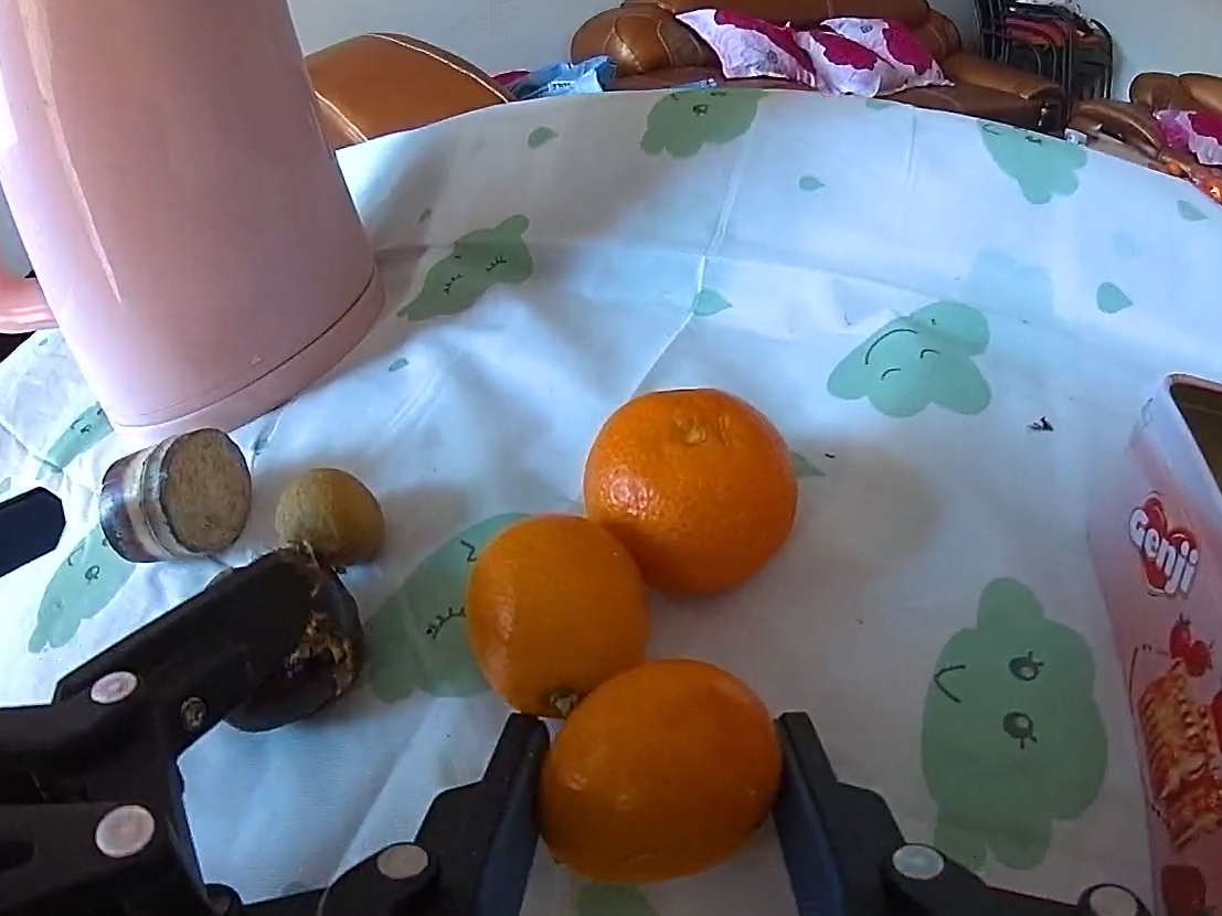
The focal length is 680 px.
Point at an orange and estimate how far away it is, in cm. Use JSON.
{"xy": [659, 775], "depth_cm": 9.4}
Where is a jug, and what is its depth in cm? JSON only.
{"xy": [162, 93], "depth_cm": 13.3}
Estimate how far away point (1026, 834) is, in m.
0.108
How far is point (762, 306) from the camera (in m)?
0.222
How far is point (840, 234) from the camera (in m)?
0.218
